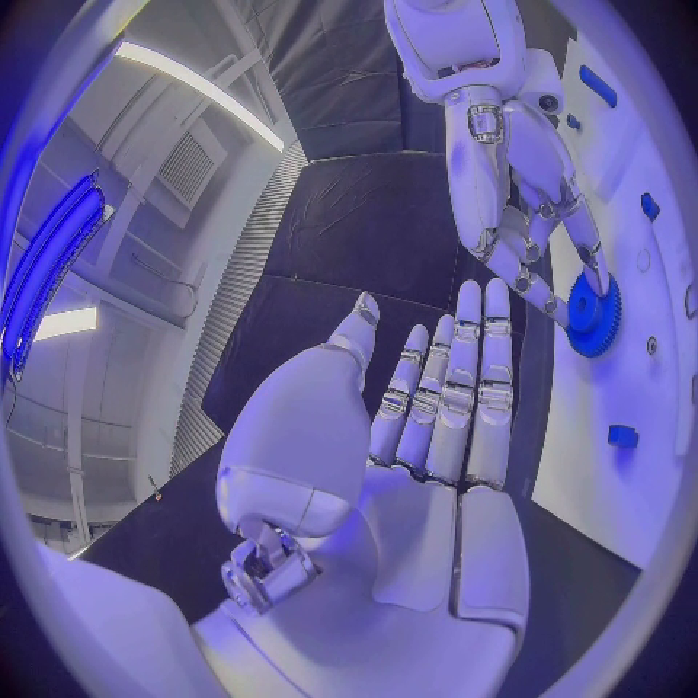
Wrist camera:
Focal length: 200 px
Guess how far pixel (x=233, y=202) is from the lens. about 1.439 m
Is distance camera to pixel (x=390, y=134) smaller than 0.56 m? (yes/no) no
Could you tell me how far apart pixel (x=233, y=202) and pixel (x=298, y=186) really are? about 0.806 m
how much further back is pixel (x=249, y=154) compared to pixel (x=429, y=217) about 0.726 m
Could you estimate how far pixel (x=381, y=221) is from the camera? about 0.859 m
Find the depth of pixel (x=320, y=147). about 1.114 m
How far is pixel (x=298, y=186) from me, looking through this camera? about 1.160 m
